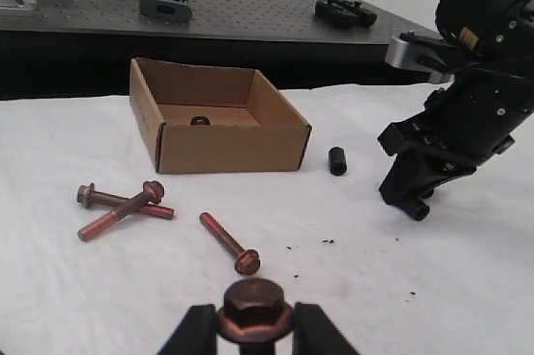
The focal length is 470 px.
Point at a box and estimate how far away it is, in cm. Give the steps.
Pixel: (257, 133)
Edge pixels: (135, 116), (301, 116)
Size in pixels = 301 - 135 = 166 px
Physical size ≈ 16.5 cm
Distance = focal length × physical size / size in pixels = 470 × 16.5 / 166 = 46.7 cm
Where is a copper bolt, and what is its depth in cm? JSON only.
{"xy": [246, 258], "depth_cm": 32.9}
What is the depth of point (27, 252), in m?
0.314
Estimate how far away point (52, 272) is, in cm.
30.4
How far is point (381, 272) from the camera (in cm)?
36.9
